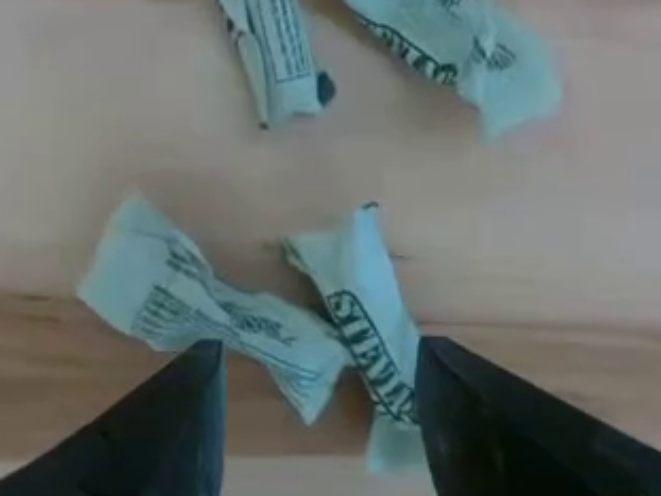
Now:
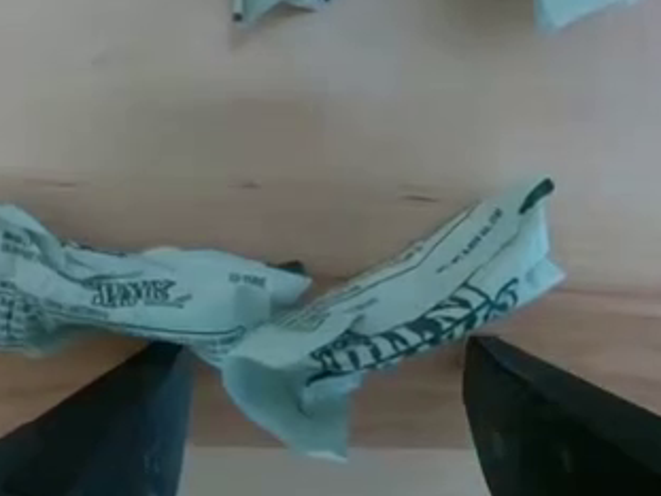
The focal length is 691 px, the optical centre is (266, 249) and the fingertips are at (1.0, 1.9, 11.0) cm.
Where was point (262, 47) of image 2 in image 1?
[276, 141]
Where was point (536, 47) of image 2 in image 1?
[480, 147]
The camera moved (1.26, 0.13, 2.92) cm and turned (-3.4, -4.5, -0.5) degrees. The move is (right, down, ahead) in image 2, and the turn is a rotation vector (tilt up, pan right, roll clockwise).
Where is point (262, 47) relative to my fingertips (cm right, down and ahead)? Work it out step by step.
Same point in image 1: (276, 141)
Lens distortion: small
Without the rotation = (276, 141) rotated by (3.4, 4.5, 0.5) degrees = (332, 98)
Shift in x = 332 - 262 = 70 px
Pixels from centre = 332 - 266 = 66 px
Depth = (focal length × move right - pixels from centre × move ahead) / shift = (691 × 1.26 - 66 × 2.92) / 70 = (870.66 - 192.72) / 70 = 677.94 / 70 = 9.7 cm
Right of the camera = (x - centre x) × depth / focal length = (262 - 266) × 9.7 / 691 = -0.1 cm
Down from the camera = (y - centre y) × depth / focal length = (47 - 249) × 9.7 / 691 = -2.8 cm
Offset = (right, down, depth) - fingertips = (-0.1, -2.8, 9.7) - (1.0, 1.9, 11.0) = (-1.1, -4.7, -1.3) cm
Would closing now pinch that exact spot? no
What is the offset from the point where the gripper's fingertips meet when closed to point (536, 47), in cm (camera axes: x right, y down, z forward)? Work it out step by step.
Same point in image 1: (480, 147)
Lens distortion: small
Without the rotation = (480, 147) rotated by (3.4, 4.5, 0.5) degrees = (545, 103)
Shift in y = 103 - 47 = 56 px
Pixels from centre = 103 - 249 = -146 px
Depth = (focal length × move down - pixels from centre × move ahead) / shift = (691 × 0.13 - (-146) × 2.92) / 56 = (89.83 - (-426.32)) / 56 = 516.15 / 56 = 9.2 cm
Right of the camera = (x - centre x) × depth / focal length = (536 - 266) × 9.2 / 691 = 3.6 cm
Down from the camera = (y - centre y) × depth / focal length = (47 - 249) × 9.2 / 691 = -2.7 cm
Offset = (right, down, depth) - fingertips = (3.6, -2.7, 9.2) - (1.0, 1.9, 11.0) = (2.6, -4.6, -1.8) cm
Would closing now pinch that exact spot? no
